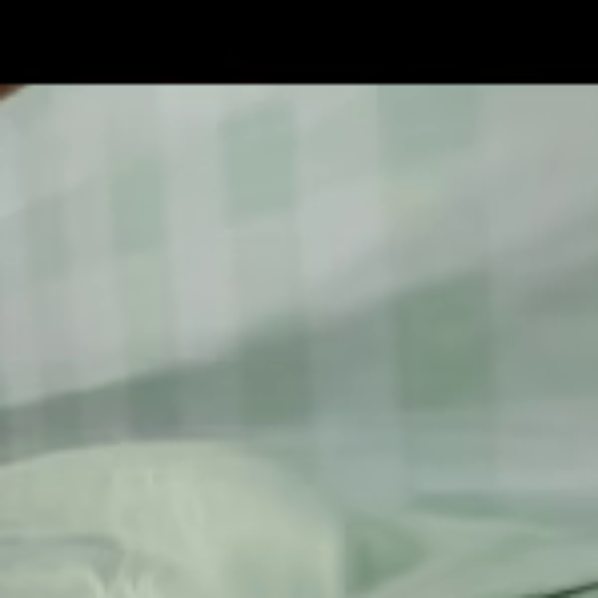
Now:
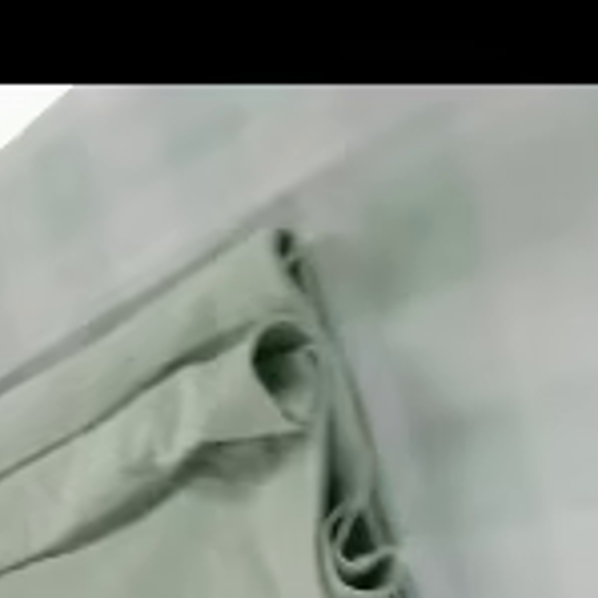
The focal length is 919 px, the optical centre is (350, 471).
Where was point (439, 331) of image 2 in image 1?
out of view
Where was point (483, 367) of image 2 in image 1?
out of view
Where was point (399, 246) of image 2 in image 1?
out of view
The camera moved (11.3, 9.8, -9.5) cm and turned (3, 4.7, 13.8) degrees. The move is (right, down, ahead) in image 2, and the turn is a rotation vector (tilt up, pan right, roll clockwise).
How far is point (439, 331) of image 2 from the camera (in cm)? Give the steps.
Same point in image 1: out of view, so can't triangulate
Estimated depth ≈ 29.1 cm
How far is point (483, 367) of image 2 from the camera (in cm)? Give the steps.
Same point in image 1: out of view, so can't triangulate
Estimated depth ≈ 28.5 cm
